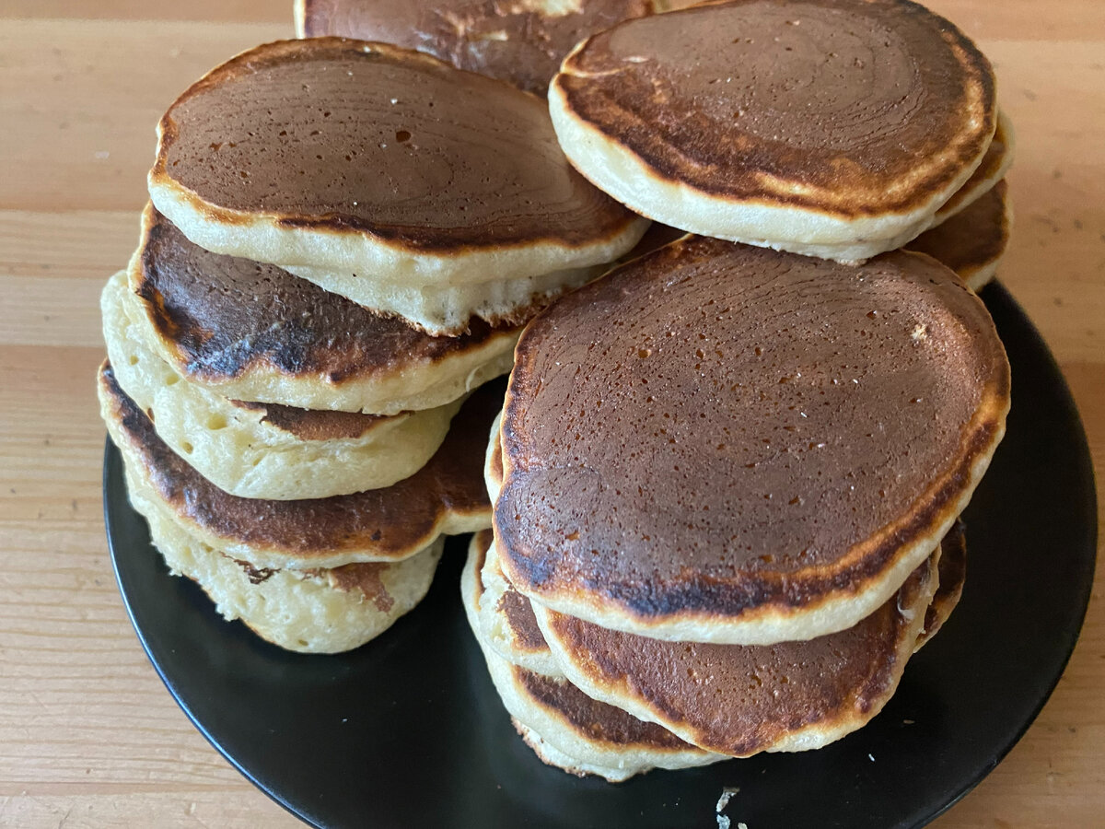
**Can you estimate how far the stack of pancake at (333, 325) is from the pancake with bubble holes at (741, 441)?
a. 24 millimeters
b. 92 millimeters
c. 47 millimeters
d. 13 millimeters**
b.

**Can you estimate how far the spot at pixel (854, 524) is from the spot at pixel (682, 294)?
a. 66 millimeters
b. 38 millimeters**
a.

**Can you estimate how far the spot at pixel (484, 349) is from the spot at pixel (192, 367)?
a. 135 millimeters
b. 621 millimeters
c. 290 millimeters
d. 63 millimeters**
d.

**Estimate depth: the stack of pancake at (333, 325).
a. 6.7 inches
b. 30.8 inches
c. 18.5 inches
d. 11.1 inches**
d.

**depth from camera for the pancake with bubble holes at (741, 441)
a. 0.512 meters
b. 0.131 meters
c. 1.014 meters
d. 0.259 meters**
d.

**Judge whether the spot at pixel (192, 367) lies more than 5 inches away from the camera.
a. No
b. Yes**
b.

